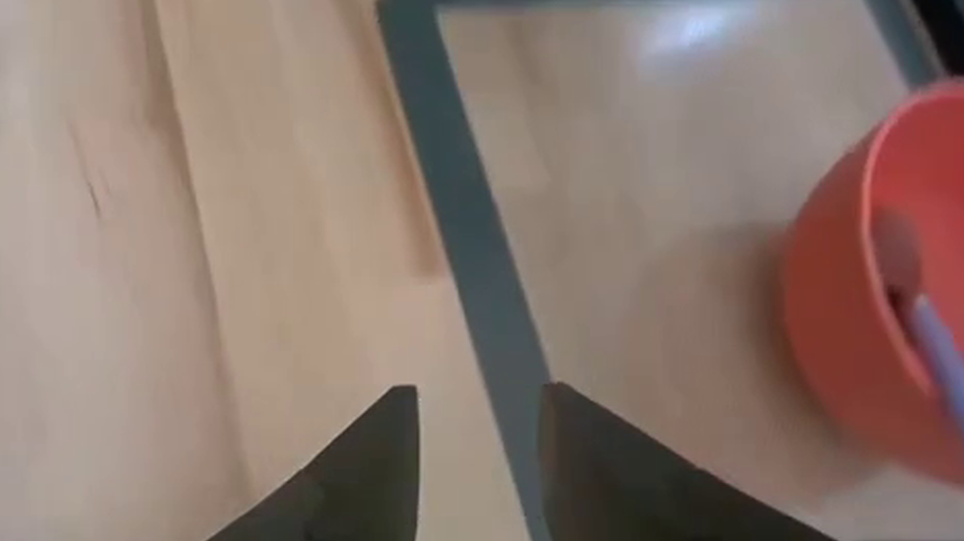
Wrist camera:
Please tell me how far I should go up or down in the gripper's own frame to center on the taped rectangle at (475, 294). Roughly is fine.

down by 1 inch

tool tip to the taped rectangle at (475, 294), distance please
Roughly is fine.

approx 5 inches

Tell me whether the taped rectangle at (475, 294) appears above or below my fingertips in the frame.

above

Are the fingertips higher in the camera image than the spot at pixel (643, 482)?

yes

